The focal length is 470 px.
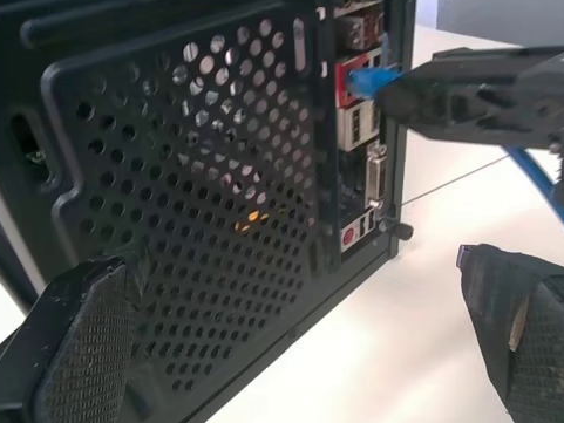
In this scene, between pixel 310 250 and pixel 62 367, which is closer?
pixel 62 367

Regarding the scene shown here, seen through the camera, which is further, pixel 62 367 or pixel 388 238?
pixel 388 238

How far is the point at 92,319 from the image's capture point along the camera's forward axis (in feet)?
0.233

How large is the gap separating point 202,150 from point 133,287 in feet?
0.238

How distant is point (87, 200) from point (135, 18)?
5.3cm

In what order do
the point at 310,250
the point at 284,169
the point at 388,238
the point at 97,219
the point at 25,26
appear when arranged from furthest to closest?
the point at 388,238 > the point at 310,250 > the point at 284,169 > the point at 97,219 > the point at 25,26

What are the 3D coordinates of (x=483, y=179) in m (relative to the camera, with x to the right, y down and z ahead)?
(0.156, -0.024, 0.362)

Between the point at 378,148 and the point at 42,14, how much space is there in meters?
0.167

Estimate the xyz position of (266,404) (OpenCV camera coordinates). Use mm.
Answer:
(-8, 94, 221)

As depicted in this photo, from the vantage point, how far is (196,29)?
138 mm

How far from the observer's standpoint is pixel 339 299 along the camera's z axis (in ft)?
0.880

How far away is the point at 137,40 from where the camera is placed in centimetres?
12.7

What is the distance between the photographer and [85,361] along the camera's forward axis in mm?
68

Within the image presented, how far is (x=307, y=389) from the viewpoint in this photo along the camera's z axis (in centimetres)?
22.7

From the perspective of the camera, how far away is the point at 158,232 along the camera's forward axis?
15.4 centimetres

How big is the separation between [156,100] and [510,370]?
0.370ft

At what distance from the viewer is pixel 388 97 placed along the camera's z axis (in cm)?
18.7
